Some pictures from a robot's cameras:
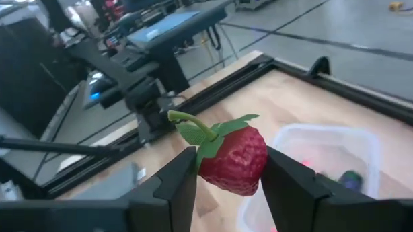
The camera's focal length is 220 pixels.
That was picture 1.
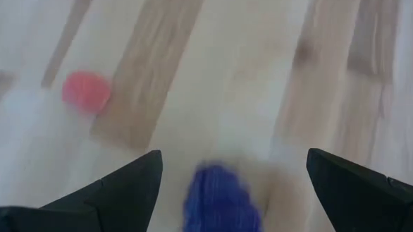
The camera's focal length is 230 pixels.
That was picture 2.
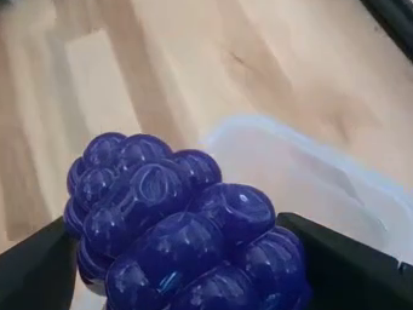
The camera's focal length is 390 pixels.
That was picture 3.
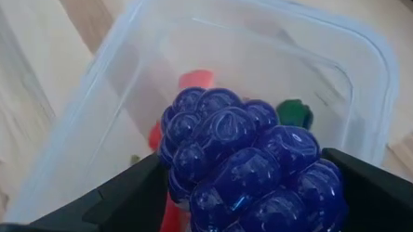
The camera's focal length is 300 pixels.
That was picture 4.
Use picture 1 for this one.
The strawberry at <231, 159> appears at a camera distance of 9 cm.
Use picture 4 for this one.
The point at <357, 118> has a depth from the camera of 20 cm.
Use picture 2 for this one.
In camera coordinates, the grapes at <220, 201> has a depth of 16 cm.
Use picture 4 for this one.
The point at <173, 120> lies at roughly 10 cm from the camera.
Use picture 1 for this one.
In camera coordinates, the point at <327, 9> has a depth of 310 cm.
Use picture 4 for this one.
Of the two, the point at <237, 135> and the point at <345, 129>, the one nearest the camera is the point at <237, 135>.
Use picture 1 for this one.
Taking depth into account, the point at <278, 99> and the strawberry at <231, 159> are 46 cm apart.
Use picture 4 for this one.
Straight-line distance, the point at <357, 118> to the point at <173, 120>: 16 cm.
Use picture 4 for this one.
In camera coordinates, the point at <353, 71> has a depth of 21 cm.
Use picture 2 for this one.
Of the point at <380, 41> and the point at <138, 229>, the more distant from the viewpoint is the point at <380, 41>.
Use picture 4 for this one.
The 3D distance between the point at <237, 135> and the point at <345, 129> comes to 15 cm.
